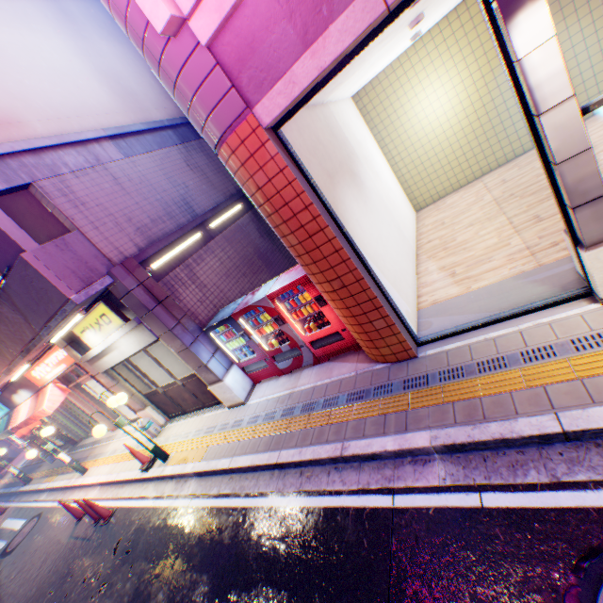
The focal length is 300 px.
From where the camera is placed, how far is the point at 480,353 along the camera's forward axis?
14.6 ft

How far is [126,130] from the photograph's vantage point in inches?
320

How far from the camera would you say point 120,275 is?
21.2ft

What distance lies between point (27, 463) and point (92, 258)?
72.5ft

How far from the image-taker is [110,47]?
29.3 feet

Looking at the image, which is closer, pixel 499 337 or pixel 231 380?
pixel 499 337

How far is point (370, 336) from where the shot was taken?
528cm

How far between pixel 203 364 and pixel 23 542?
10.1m

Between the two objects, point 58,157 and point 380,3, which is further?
point 58,157

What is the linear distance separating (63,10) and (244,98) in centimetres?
888

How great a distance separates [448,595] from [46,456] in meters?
19.7

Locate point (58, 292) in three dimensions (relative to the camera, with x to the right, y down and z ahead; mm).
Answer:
(-4614, -170, 5734)

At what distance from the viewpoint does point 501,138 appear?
9.12 meters

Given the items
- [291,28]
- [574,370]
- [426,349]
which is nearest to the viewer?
[291,28]

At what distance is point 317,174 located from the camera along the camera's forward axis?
15.8 ft

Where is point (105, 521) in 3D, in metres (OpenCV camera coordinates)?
(-5.10, 5.71, 7.82)

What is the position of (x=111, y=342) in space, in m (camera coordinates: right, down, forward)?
(-4.89, 1.06, 7.76)

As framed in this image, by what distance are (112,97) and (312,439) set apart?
33.2ft

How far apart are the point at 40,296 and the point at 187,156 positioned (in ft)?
20.0

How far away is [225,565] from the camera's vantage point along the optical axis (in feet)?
15.0

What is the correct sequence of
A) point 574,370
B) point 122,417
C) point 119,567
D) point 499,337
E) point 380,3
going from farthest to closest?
point 122,417, point 119,567, point 499,337, point 574,370, point 380,3

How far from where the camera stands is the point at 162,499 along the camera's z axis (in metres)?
7.02
